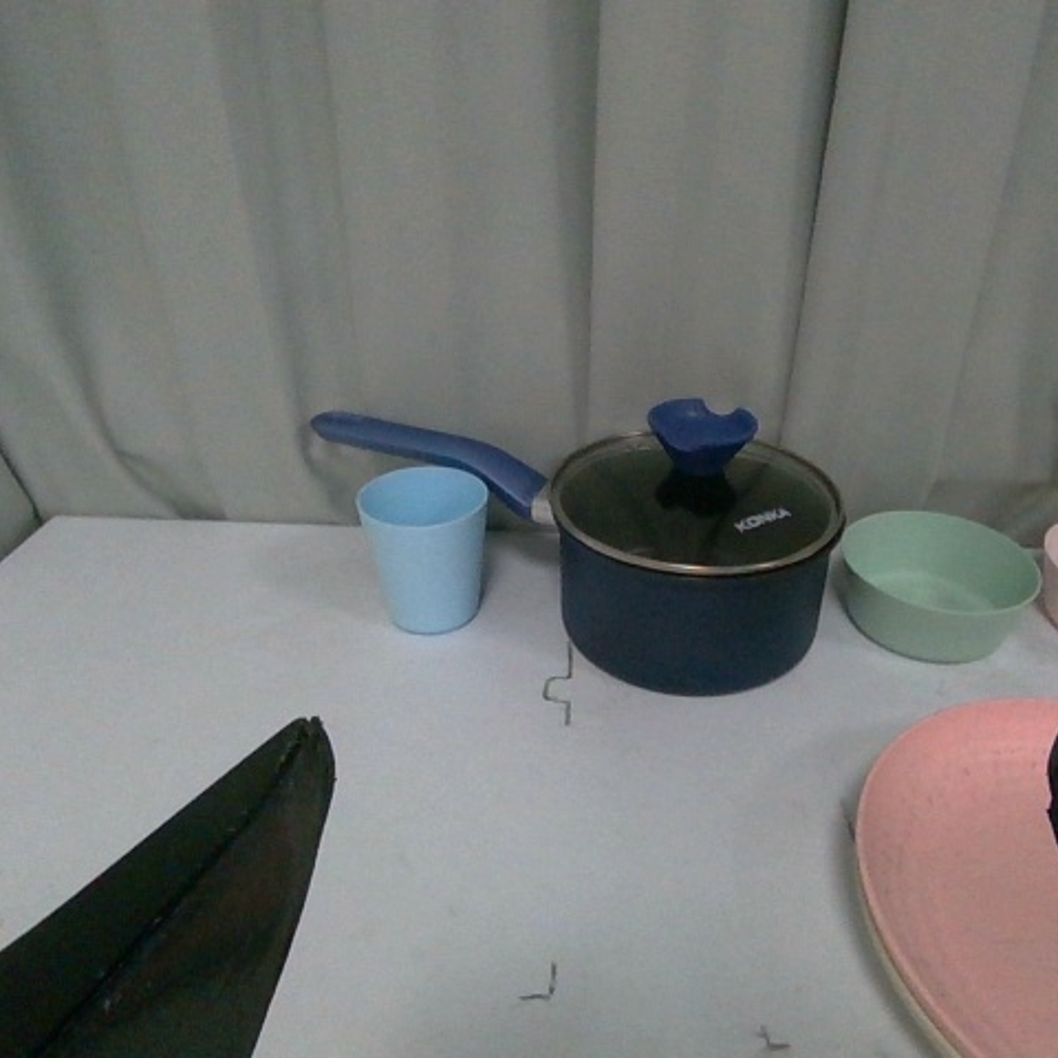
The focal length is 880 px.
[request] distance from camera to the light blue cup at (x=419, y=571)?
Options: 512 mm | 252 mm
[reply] 512 mm
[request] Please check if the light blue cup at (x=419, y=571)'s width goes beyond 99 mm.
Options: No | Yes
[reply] No
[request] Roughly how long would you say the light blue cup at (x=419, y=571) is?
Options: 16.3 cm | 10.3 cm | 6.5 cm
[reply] 10.3 cm
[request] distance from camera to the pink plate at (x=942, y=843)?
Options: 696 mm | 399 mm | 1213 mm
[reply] 399 mm
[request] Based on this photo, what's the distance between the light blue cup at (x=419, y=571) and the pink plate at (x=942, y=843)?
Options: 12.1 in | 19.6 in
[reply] 12.1 in
